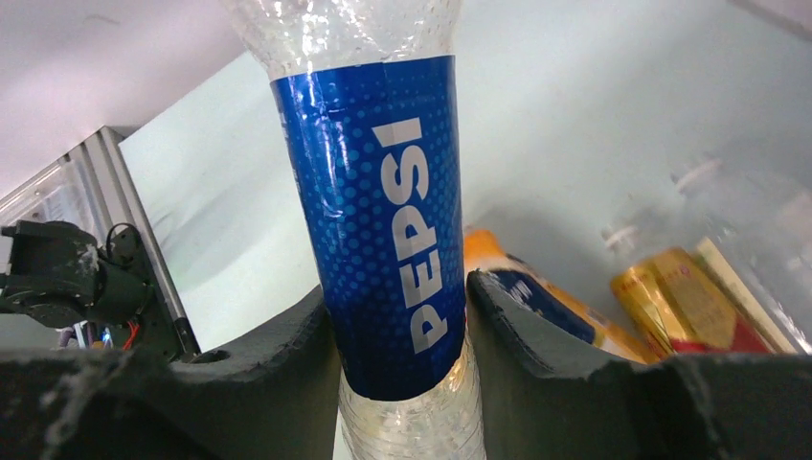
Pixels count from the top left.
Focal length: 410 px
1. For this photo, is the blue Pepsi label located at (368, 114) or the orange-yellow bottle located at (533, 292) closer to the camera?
The blue Pepsi label
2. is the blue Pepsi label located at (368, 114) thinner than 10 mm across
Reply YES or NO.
NO
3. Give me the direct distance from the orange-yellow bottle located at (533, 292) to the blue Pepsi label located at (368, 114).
28.4 cm
